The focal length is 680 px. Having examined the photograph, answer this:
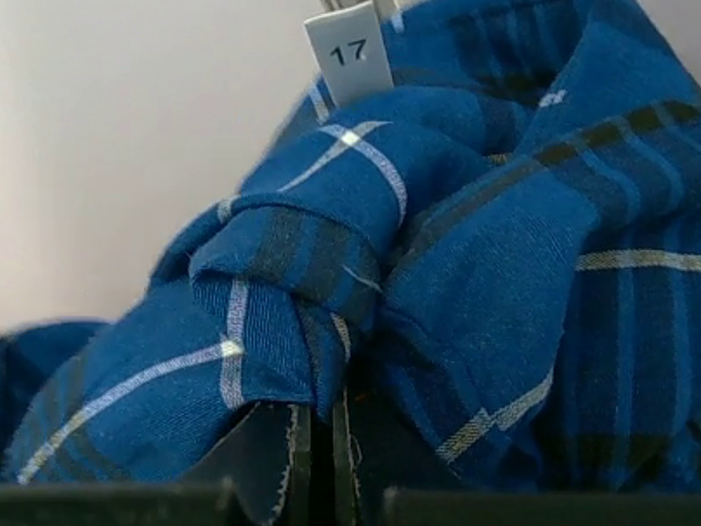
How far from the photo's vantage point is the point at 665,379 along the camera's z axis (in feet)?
0.487

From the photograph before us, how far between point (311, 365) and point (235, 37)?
1.041 ft

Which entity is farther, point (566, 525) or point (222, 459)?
point (222, 459)

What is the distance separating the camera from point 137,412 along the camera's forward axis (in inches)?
4.11

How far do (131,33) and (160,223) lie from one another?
0.106 m

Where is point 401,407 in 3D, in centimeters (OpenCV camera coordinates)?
(0.8, 2.3, 10.8)

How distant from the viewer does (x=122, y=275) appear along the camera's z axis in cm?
40.5

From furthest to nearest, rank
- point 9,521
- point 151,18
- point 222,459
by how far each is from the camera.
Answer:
1. point 151,18
2. point 222,459
3. point 9,521

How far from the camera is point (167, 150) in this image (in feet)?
1.263

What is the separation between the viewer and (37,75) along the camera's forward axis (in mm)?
346

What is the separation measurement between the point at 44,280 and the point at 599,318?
0.337 meters

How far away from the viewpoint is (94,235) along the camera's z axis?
0.388 meters

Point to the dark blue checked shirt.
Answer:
(516, 240)

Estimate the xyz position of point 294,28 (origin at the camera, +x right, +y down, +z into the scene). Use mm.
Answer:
(-32, -134, 392)

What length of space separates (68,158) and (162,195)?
0.178ft

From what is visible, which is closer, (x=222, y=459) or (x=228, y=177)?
(x=222, y=459)

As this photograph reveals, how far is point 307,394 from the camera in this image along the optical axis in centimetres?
9.8

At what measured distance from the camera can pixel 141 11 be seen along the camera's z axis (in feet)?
1.167
